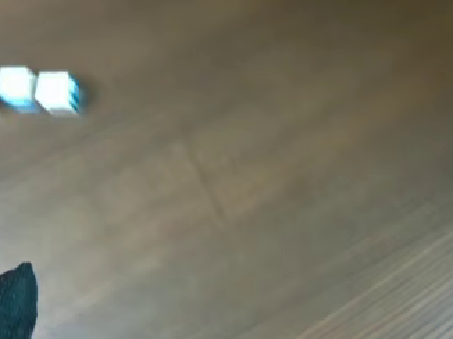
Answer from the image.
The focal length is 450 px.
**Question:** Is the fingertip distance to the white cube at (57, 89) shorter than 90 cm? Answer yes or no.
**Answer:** yes

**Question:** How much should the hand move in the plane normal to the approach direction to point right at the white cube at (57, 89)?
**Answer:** left: 19.9 cm; down: 8.2 cm

